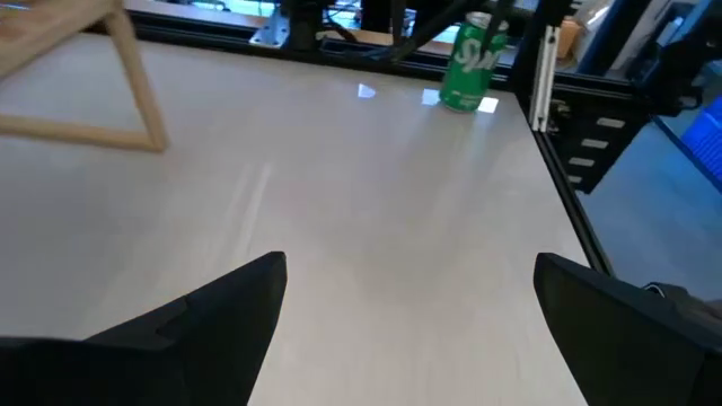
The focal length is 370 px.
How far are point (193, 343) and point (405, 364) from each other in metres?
0.242

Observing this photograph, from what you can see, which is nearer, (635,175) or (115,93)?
(115,93)

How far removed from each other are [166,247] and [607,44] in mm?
2328

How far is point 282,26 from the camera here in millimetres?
622

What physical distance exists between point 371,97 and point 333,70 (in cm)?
9.4

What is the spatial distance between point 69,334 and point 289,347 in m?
0.158

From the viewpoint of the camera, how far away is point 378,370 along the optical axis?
0.270m

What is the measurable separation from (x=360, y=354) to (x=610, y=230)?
1.731m

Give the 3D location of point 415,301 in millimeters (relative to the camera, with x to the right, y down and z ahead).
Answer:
(44, 81, 314)

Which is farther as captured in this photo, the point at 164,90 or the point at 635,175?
the point at 635,175

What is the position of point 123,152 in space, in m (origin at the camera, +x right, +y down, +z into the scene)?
(-0.263, -0.060, 0.396)

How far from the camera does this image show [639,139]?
223.6 centimetres

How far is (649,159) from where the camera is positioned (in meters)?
2.065

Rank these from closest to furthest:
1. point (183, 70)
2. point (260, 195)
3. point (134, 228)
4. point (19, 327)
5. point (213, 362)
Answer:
point (213, 362) < point (19, 327) < point (134, 228) < point (260, 195) < point (183, 70)

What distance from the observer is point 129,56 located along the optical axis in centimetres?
33.0

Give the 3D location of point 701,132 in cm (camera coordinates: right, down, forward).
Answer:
(202.6, -44.9, 217.3)

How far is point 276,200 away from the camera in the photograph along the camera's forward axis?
0.376m

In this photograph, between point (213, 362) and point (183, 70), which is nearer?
point (213, 362)

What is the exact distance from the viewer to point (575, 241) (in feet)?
1.269

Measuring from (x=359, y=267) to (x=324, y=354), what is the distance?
8.4 cm

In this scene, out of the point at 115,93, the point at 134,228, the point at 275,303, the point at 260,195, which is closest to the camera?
the point at 275,303

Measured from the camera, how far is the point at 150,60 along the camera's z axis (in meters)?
0.541

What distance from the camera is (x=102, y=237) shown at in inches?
12.58
